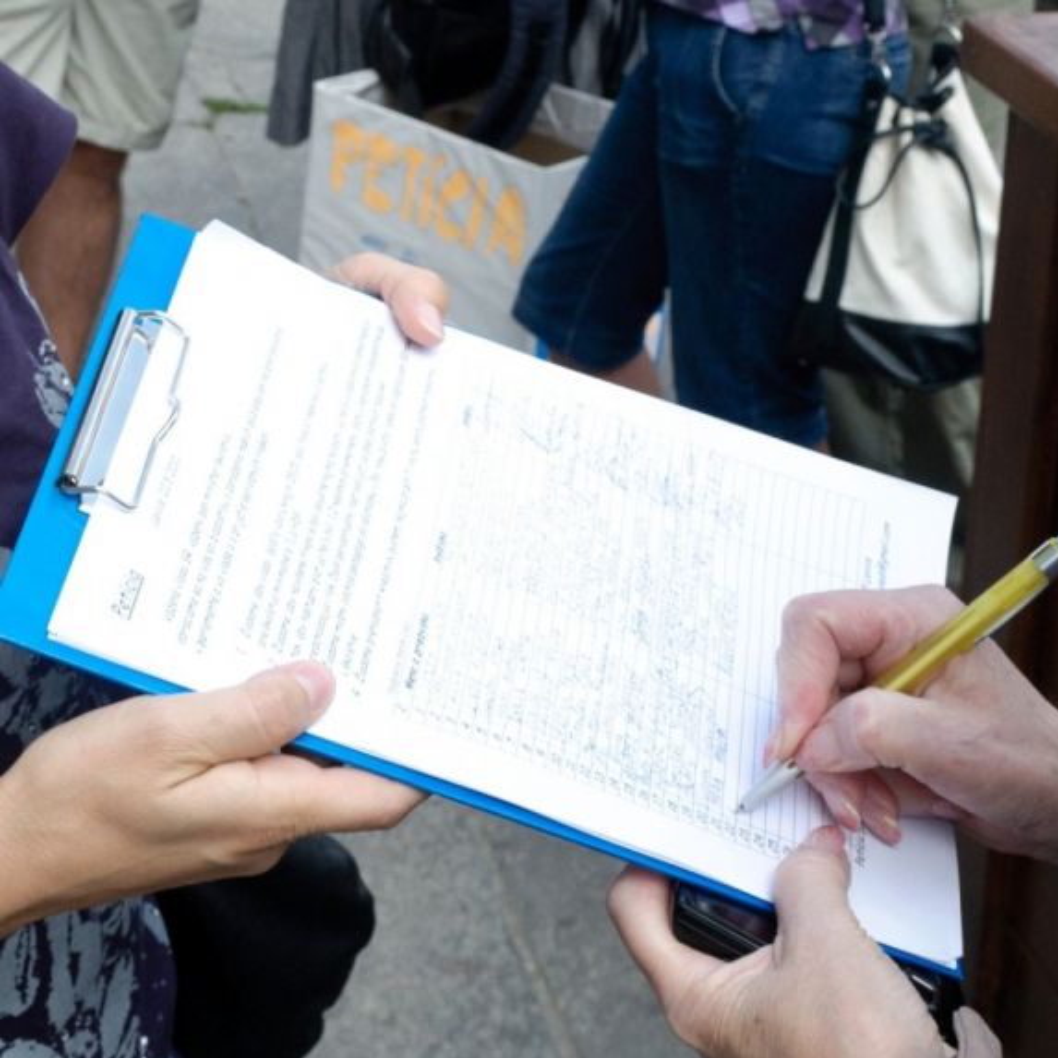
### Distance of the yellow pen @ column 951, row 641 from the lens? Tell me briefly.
0.826 m from the camera.

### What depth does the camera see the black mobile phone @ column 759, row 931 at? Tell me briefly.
The depth is 0.813 m.

